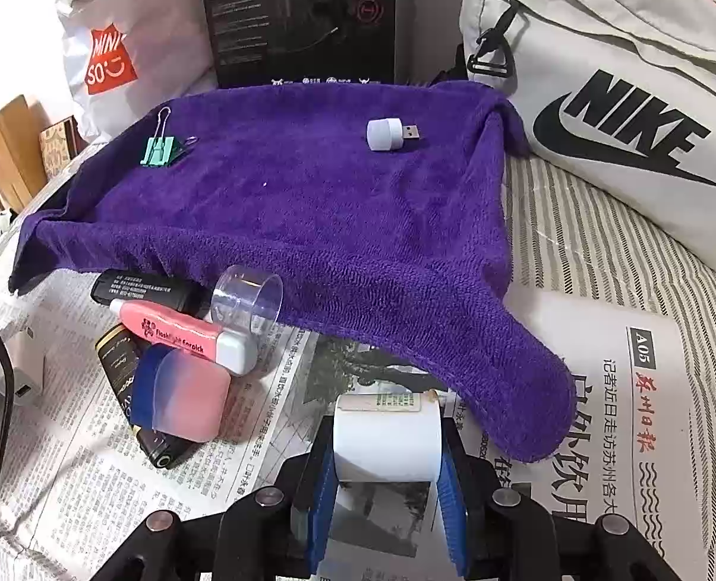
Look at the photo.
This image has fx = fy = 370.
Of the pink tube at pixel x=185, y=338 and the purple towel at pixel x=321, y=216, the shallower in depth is the pink tube.
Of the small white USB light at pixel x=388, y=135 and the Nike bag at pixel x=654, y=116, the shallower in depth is the Nike bag.
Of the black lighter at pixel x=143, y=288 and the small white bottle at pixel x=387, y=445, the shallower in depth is the small white bottle.
